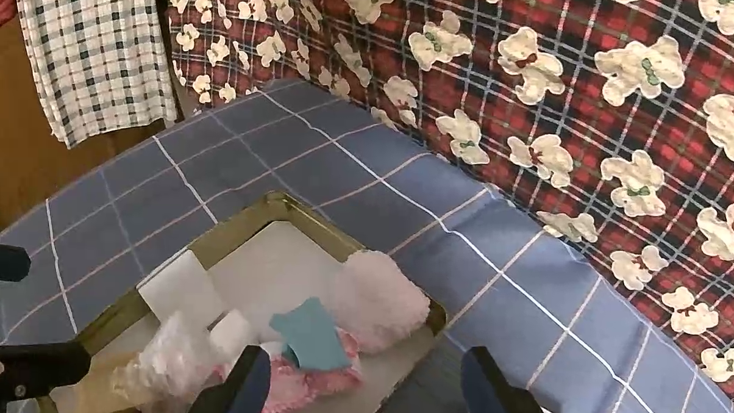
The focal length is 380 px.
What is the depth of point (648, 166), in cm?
25.9
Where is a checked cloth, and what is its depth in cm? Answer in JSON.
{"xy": [611, 26], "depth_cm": 20.8}
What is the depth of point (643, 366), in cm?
30.3
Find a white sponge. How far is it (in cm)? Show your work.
Pixel: (375, 302)
Edges: (341, 267), (406, 336)
Span in the image = √((406 − 341)² + (336 − 267)²) = 95 px
True span ≈ 7.2 cm
Depth = focal length × true span / span in the image = 380 × 7.2 / 95 = 28.8 cm
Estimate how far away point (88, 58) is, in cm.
66.2
